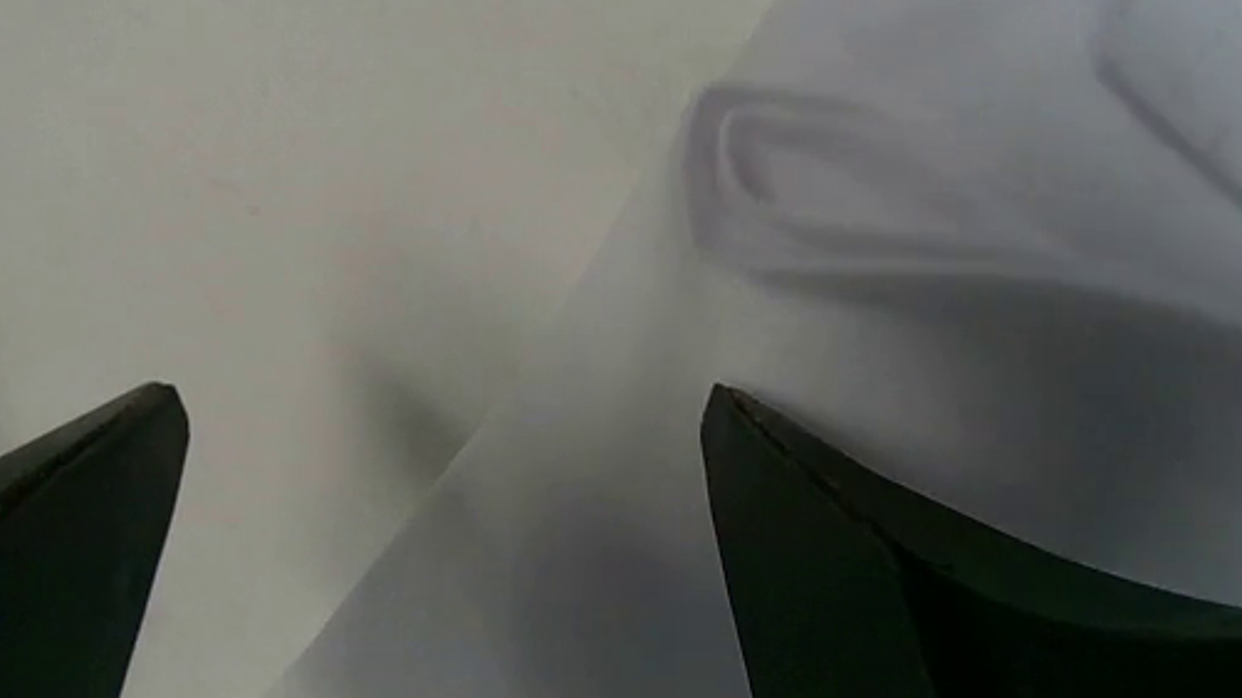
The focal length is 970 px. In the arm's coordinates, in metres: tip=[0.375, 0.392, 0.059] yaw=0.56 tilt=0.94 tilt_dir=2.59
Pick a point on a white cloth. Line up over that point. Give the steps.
White cloth: pixel (914, 233)
Spot straight below the gripper: (556, 375)
Offset right in the picture ≈ 0.061 m
Offset up in the picture ≈ 0.028 m
Picture right, in the arm's axes = (cos(yaw), sin(yaw)) = (cos(0.56), sin(0.56)) = (0.847, 0.531)
Picture up, in the arm's axes = (-sin(yaw), cos(yaw)) = (-0.531, 0.847)
Move = offset right * picture right + offset up * picture up = 0.061 * (0.847, 0.531) + 0.028 * (-0.531, 0.847) = (0.037, 0.056) m
Target = tip + move = (0.375, 0.392) + (0.037, 0.056) = (0.412, 0.448) m
Distance to move = sqrt(0.037^2 + 0.056^2) = 0.067 m
Lined up before the move (within 0.02 m)? 0.067 >= 0.02, so no
